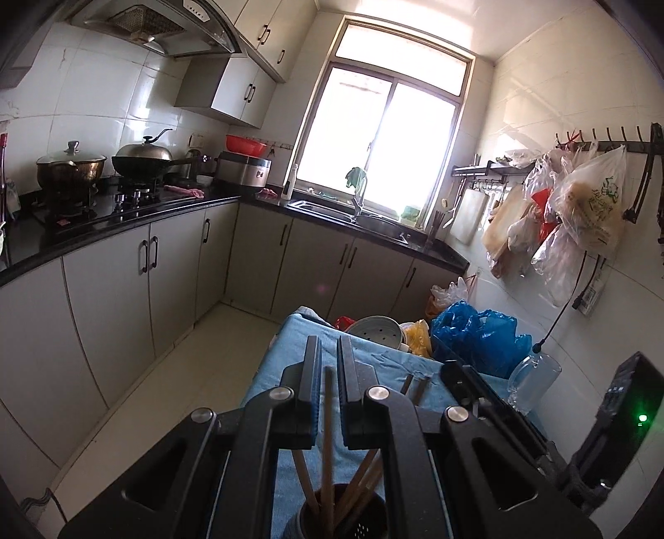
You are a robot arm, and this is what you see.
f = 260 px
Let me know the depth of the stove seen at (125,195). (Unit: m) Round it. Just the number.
0.72

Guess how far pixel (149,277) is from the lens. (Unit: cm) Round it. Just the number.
83

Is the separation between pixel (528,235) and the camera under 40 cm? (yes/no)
no

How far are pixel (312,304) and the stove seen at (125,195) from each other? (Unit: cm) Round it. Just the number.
125

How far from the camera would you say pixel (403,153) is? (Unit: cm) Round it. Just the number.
181

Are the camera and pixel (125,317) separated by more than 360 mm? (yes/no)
yes

